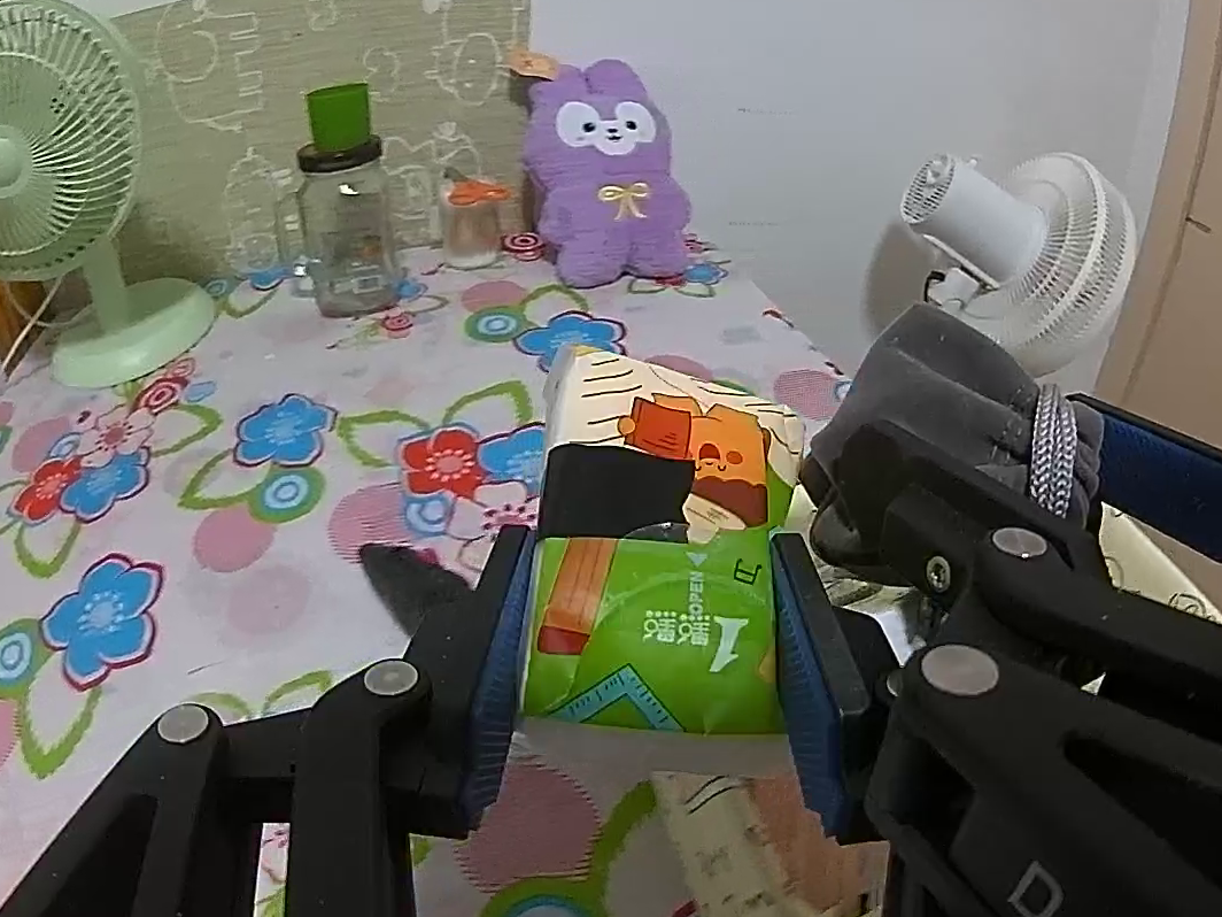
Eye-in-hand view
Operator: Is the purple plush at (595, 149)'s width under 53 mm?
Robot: no
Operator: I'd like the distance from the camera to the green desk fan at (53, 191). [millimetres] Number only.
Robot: 346
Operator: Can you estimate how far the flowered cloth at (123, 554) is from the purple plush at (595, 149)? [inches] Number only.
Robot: 18.9
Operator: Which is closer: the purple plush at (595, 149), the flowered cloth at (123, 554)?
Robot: flowered cloth
